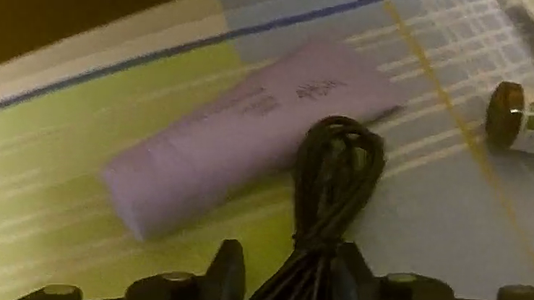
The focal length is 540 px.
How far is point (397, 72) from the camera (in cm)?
20.6
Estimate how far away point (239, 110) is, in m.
0.17
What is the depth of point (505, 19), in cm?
22.1
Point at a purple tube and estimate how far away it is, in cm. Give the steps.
Location: (249, 140)
Endpoints: (230, 89), (274, 172)
Span in pixels = sqrt((274 - 230)^2 + (172 - 89)^2) = 94 px
Real span: about 3.2 cm
Depth = focal length * real span / span in pixels = 540 * 3.2 / 94 = 18.4 cm
